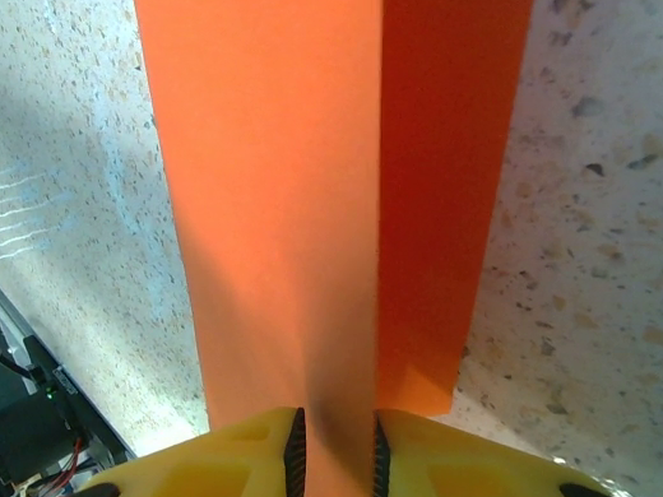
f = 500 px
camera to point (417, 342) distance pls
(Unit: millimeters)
88
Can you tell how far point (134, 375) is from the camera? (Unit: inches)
10.8
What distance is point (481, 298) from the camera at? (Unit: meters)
0.088
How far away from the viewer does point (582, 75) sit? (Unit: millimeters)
63
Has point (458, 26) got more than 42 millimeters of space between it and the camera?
Yes.
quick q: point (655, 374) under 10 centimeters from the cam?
Yes.
